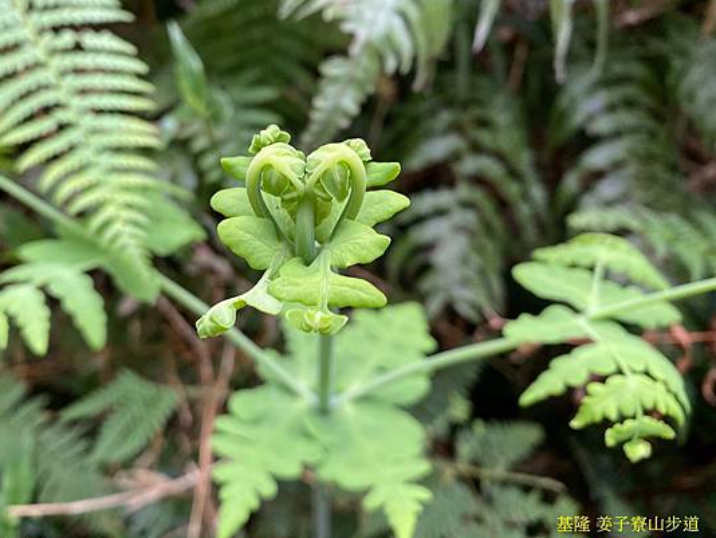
How broad is the fern leaflet at (606, 336) in inches? 2.7 in
What's the range from the camera to the fern leaflet at (606, 336) in inches? 17.8 in
For this image, determine the depth of the green plant stem at (165, 281). (in inches) 18.7 in
